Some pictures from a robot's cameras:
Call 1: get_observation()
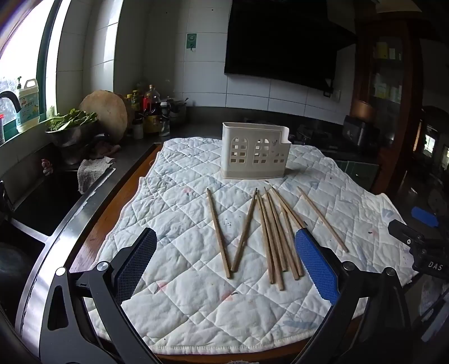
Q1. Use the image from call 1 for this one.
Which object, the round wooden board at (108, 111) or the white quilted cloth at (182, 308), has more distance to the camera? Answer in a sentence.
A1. The round wooden board is further away.

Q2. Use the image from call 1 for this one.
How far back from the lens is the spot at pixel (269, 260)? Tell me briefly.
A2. Depth: 24.5 cm.

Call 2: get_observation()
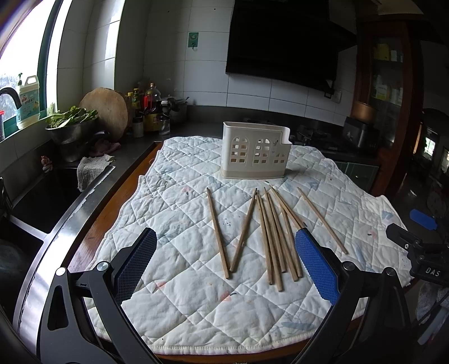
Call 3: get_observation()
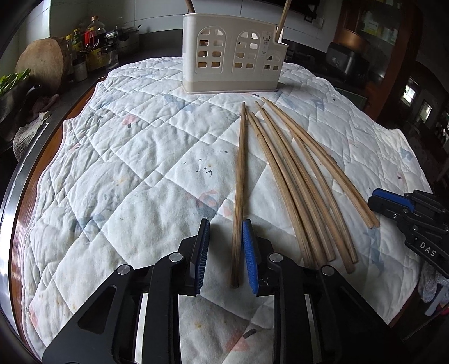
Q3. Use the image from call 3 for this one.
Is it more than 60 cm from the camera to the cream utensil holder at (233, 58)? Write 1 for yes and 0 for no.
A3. 0

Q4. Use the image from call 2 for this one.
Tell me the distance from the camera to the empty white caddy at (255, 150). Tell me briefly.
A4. 43.6 cm.

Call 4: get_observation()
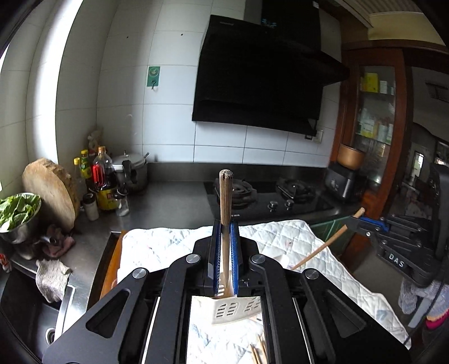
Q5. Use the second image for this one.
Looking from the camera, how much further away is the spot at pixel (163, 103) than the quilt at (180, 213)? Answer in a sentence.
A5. The gap is 60.1 cm.

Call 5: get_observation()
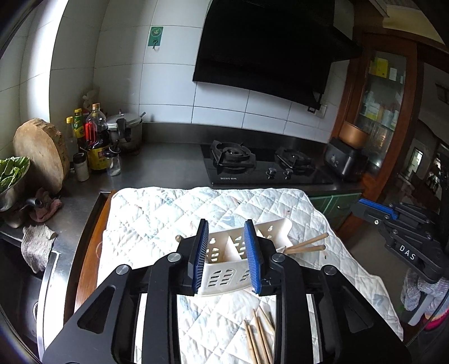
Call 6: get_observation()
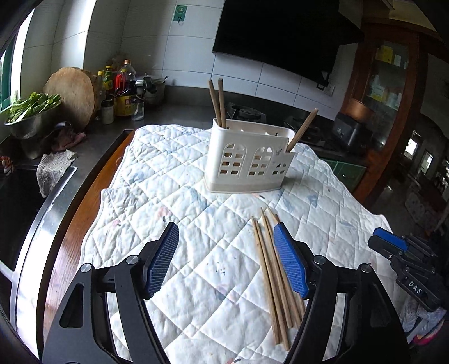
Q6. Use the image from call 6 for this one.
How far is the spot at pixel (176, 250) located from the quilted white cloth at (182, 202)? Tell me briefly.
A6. Just about 10.6 cm.

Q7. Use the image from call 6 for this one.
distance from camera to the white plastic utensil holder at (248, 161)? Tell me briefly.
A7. About 33.5 cm.

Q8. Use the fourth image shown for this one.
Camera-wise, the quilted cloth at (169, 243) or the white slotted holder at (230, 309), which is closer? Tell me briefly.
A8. Going with the white slotted holder.

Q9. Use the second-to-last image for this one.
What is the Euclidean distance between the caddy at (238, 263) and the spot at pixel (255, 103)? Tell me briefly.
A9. 100.4 cm

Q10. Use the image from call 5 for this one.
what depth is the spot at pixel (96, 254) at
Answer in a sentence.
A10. Its depth is about 30.5 cm.

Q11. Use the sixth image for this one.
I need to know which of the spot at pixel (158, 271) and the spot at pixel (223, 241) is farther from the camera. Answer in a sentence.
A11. The farther one is the spot at pixel (223, 241).

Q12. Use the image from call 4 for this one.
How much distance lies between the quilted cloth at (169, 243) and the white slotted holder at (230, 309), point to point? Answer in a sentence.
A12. I get 32.7 cm.

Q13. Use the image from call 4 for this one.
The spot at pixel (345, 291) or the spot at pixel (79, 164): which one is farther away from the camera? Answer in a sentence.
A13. It would be the spot at pixel (79, 164).

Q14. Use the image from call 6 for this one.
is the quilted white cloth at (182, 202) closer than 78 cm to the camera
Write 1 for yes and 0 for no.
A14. 1

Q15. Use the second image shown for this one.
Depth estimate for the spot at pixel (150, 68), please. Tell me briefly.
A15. Depth: 100.2 cm.

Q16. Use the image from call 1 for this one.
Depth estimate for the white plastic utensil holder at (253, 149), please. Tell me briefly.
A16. Roughly 43.6 cm.

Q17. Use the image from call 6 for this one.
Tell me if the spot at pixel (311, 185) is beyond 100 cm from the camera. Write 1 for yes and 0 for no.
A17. 0

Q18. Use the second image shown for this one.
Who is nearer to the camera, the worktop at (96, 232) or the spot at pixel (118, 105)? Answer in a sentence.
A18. It's the worktop at (96, 232).

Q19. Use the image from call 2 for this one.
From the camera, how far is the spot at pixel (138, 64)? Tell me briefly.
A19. Around 89.2 cm.

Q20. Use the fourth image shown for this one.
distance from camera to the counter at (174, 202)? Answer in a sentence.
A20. It's 82.6 cm away.

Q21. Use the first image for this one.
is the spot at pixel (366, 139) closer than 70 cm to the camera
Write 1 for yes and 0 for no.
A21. 0

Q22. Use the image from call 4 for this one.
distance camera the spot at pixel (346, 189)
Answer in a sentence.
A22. The spot at pixel (346, 189) sits about 94.9 cm away.

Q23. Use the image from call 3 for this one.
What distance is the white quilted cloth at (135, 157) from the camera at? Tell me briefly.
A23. Around 16.4 cm.

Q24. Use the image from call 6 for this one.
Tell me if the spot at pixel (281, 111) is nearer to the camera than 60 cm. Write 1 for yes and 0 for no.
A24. 0

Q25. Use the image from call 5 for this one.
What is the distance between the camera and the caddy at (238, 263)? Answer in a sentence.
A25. The camera is 23.9 cm from the caddy at (238, 263).

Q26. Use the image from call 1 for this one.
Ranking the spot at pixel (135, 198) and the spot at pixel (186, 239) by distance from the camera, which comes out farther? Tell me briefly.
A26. The spot at pixel (135, 198), I'd say.

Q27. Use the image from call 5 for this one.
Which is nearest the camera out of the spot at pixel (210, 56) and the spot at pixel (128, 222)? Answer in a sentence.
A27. The spot at pixel (128, 222) is the nearer one.

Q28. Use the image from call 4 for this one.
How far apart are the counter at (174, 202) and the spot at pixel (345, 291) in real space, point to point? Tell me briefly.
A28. Just about 81.6 cm.

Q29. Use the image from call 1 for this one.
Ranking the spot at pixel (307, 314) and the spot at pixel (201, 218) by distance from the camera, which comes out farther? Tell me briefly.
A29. The spot at pixel (201, 218), I'd say.

